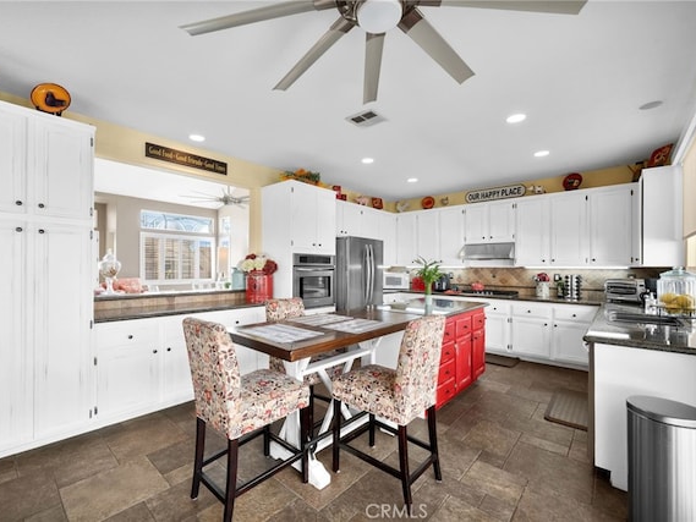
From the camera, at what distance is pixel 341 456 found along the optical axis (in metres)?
2.30

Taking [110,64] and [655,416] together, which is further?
[110,64]

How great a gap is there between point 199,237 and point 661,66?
819 centimetres

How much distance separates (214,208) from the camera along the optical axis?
811cm

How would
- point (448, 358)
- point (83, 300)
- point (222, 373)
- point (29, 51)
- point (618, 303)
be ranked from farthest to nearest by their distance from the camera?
point (618, 303)
point (448, 358)
point (83, 300)
point (29, 51)
point (222, 373)

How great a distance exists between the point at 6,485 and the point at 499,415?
3.69 meters

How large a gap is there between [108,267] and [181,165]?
1.32 m

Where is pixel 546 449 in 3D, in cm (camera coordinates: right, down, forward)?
(148, 142, 247)

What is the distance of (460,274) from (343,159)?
3.27m

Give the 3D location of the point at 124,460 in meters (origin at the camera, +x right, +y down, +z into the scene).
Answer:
(-1.59, 1.41, 2.19)

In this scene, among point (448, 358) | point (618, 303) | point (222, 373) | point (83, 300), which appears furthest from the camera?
point (618, 303)

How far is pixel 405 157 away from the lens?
399 cm

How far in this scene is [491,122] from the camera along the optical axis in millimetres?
3048

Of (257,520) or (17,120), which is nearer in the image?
(257,520)

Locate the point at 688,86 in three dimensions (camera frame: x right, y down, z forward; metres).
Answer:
(2.50, -1.29, 2.48)

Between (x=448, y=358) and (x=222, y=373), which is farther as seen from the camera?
(x=448, y=358)

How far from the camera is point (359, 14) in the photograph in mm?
1374

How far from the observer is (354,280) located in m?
4.69

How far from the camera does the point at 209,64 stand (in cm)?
213

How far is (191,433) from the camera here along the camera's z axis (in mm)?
2567

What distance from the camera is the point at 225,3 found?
1671mm

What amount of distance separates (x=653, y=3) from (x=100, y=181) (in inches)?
274

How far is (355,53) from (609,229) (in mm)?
4193
